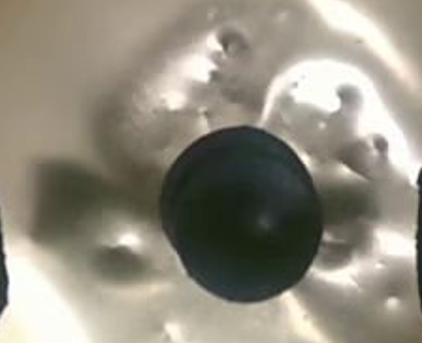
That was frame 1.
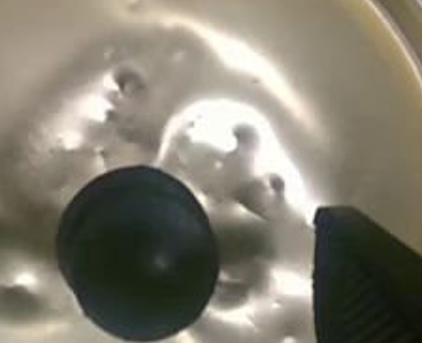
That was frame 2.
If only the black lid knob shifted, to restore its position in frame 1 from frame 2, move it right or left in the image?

Right.

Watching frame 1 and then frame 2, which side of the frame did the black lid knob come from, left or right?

Right.

